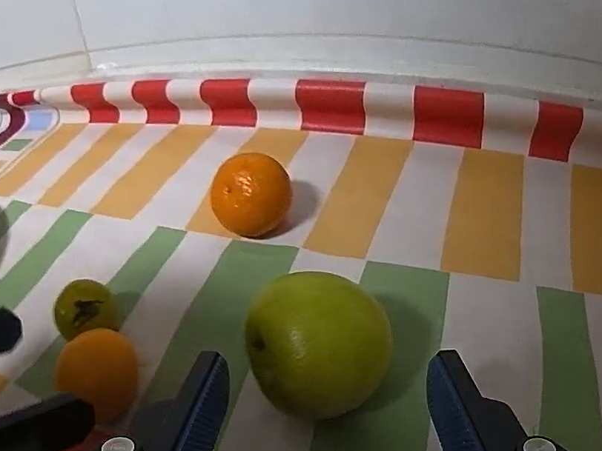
Prompt: Does the green apple @ (319, 334) fit in 73 millimeters of space side to side? Write 1 for yes and 0 for no.
Response: 1

Prompt: Tell me the distance between the camera and the green apple @ (319, 334).
Response: 130 millimeters from the camera.

